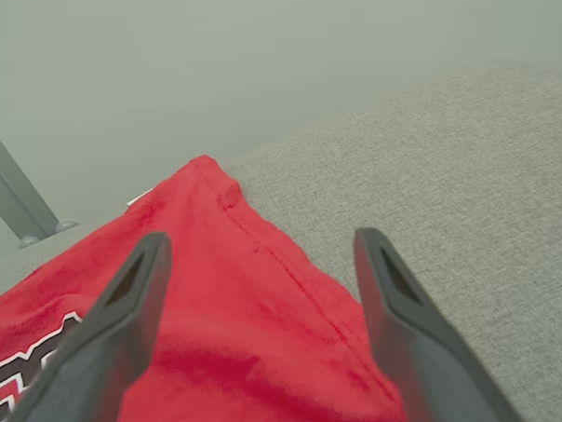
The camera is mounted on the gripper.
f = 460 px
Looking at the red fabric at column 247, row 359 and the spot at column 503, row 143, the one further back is the spot at column 503, row 143.
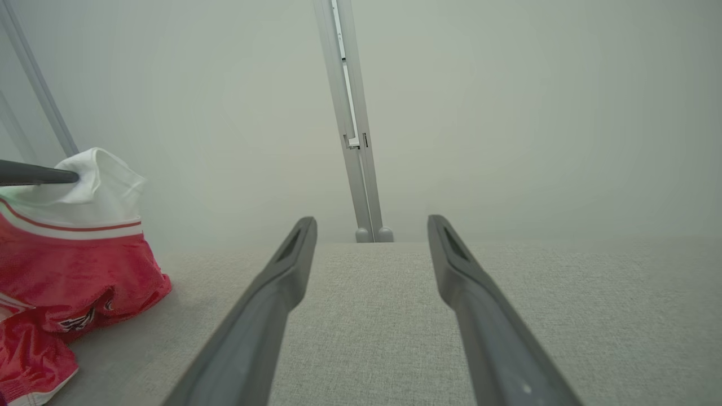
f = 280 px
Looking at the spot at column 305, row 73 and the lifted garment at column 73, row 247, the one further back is the spot at column 305, row 73.
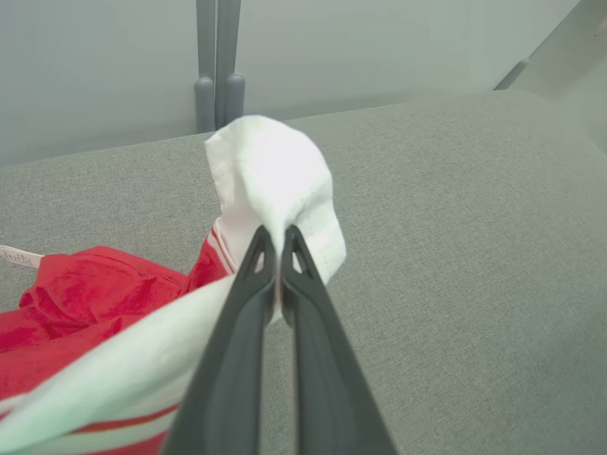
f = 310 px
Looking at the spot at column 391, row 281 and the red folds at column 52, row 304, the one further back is the spot at column 391, row 281.
